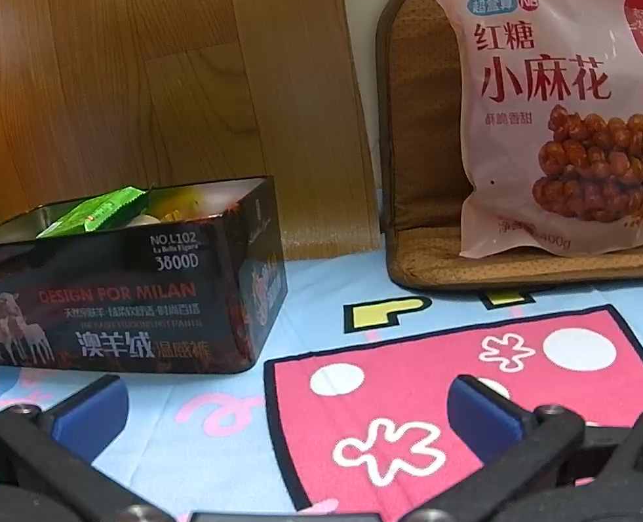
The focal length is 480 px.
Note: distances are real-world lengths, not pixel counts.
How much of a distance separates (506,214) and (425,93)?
0.410 ft

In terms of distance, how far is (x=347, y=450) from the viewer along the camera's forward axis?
0.606 ft

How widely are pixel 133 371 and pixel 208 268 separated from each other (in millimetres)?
83

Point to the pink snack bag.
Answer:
(571, 104)

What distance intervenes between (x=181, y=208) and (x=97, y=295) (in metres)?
0.128

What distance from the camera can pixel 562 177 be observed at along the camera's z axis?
1.022 ft

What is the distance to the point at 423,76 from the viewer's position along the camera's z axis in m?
0.382

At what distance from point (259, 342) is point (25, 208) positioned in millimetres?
348

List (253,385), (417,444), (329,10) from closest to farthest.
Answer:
(417,444), (253,385), (329,10)

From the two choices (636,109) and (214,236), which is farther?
(636,109)

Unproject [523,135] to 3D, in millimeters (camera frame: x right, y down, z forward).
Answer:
(142, -87, 311)

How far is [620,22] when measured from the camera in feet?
0.944

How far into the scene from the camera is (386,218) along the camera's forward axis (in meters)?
0.436

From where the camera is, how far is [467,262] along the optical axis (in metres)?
0.331

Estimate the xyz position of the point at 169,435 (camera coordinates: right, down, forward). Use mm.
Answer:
(-68, 79, 202)

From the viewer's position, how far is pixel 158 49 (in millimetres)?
373

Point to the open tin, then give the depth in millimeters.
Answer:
(115, 294), 238 millimeters

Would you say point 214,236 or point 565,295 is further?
point 565,295

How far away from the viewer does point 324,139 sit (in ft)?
1.355
